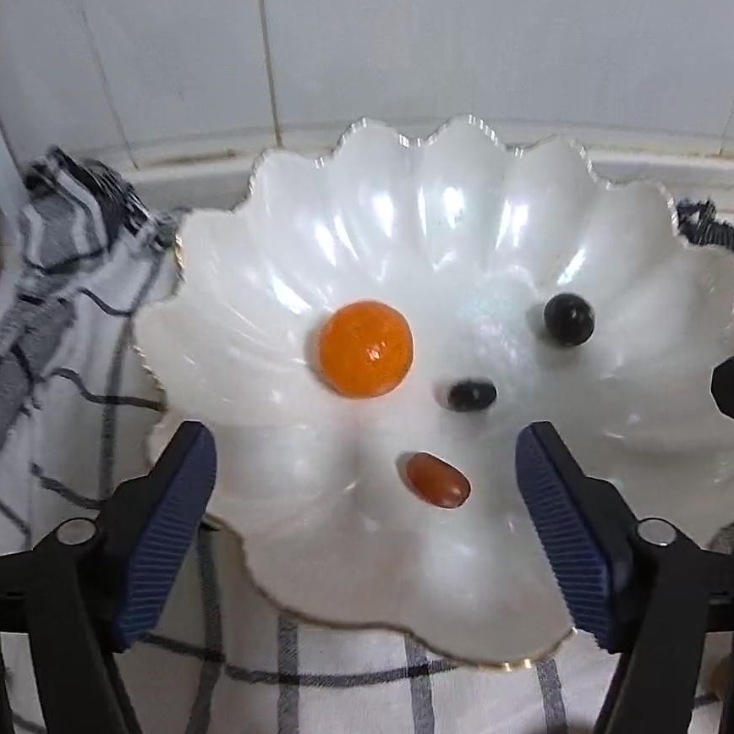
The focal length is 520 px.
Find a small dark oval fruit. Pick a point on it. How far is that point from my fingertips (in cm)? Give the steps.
Where the fingertips would meet: pixel (364, 429), depth ~ 13.1 cm
Small dark oval fruit: pixel (473, 394), depth ~ 23.4 cm
Forward = object depth - fingertip depth = 23.4 - 13.1 = 10.3 cm
Right of the fingertips ~ 5.0 cm
Down from the fingertips ~ 1.2 cm
Distance = sqrt(forward**2 + right**2 + down**2) = sqrt(10.3**2 + 5.0**2 + 1.2**2) = 11.5 cm
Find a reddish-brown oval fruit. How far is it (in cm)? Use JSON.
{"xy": [439, 481], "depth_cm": 20.2}
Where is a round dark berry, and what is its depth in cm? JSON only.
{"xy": [570, 320], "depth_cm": 25.1}
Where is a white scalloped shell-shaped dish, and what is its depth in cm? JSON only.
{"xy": [540, 227], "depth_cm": 30.1}
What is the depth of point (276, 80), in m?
0.294
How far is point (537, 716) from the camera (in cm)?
14.6
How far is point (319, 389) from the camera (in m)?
0.246
